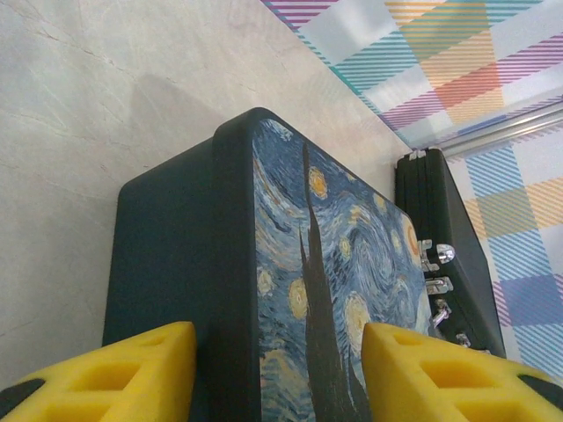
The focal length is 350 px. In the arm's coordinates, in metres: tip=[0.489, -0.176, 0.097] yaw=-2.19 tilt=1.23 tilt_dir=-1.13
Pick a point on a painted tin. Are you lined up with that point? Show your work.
Painted tin: pixel (325, 264)
Going straight down, the gripper lands at: (279, 342)
Offset right in the picture ~ 0.023 m
Offset up in the picture ~ 0.028 m
Picture right, in the arm's axes = (cos(yaw), sin(yaw)) = (cos(-2.19), sin(-2.19)) = (-0.580, -0.814)
Picture up, in the arm's axes = (-sin(yaw), cos(yaw)) = (0.814, -0.580)
Move = offset right * picture right + offset up * picture up = 0.023 * (-0.580, -0.814) + 0.028 * (0.814, -0.580) = (0.009, -0.035) m
Goal = tip + move = (0.489, -0.176) + (0.009, -0.035) = (0.498, -0.211) m
Distance to move = sqrt(0.009**2 + (-0.035)**2) = 0.036 m
Lined up (within 0.02 m)? 0.036 >= 0.02, so no
